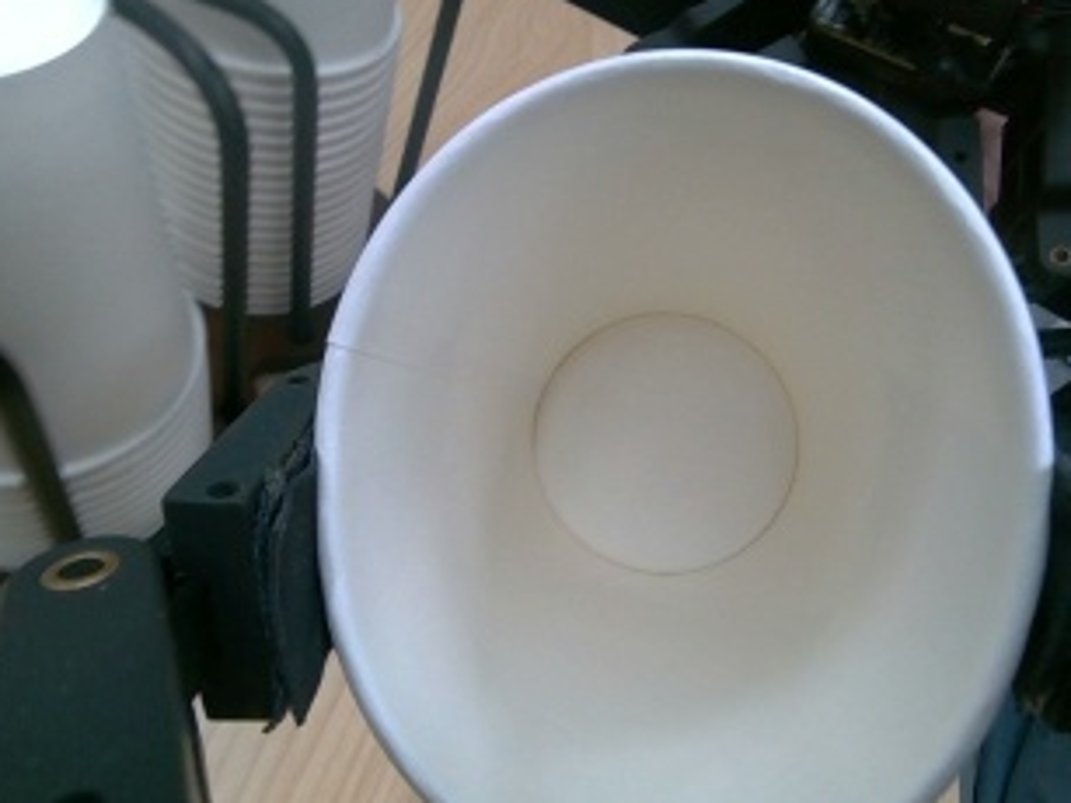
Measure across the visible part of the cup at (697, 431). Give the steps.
Actual size ≈ 7.1 cm
Edge pixels: (319, 431), (1044, 431)
Size in the image = 1044 - 319 = 725 px
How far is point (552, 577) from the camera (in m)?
0.105
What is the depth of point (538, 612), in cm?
9.7
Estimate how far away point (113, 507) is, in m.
0.183
